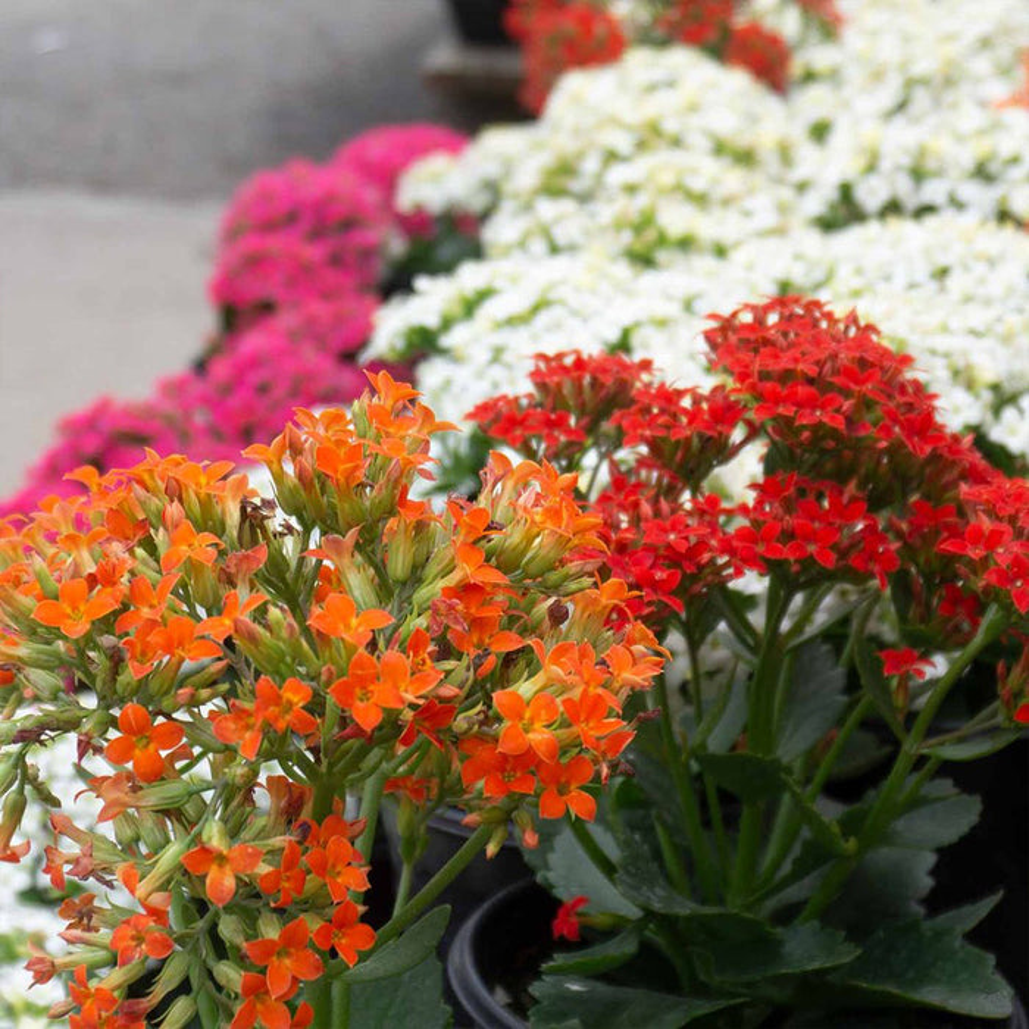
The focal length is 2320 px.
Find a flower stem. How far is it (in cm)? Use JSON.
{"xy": [904, 765], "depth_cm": 67.5}
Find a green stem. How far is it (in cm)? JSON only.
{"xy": [759, 737], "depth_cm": 71.4}
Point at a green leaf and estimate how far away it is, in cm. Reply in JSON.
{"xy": [613, 1006], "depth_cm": 69.8}
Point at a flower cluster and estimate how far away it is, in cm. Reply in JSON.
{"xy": [773, 403], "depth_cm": 66.4}
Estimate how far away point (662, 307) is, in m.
0.982
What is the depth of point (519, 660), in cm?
58.7
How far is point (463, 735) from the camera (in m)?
0.571
